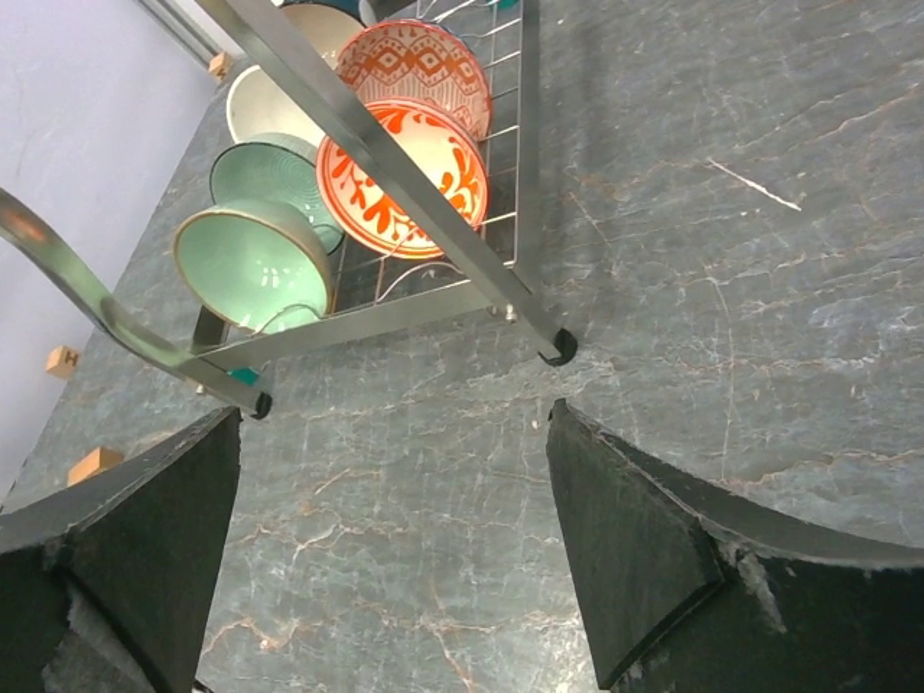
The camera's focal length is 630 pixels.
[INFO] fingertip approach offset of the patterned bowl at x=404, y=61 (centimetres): 36.5
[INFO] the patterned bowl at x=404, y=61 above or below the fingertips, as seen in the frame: above
